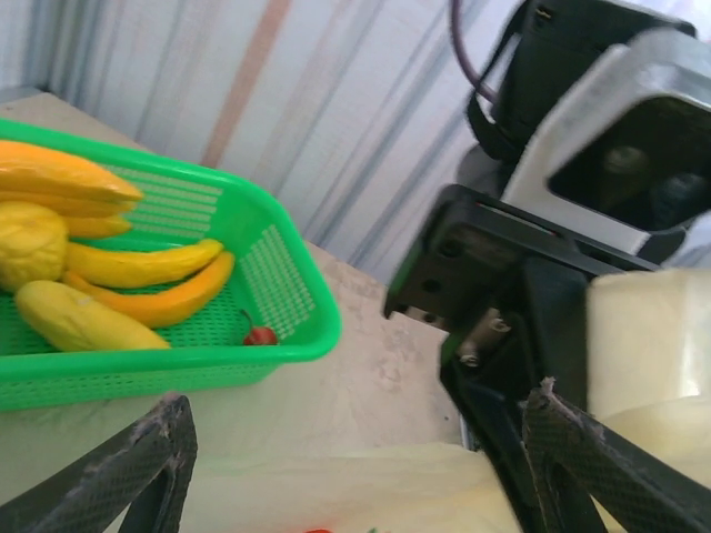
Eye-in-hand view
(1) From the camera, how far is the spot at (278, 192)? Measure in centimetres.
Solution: about 72.3 cm
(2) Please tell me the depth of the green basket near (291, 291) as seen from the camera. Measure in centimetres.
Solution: about 46.6 cm
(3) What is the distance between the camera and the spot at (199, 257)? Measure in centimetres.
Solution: about 47.7 cm
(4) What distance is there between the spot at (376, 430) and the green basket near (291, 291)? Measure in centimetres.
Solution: about 17.9 cm
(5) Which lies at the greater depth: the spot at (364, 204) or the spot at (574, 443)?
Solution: the spot at (364, 204)
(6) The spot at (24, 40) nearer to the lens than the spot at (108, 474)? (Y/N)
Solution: N
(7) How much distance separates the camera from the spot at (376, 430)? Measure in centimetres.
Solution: about 47.7 cm
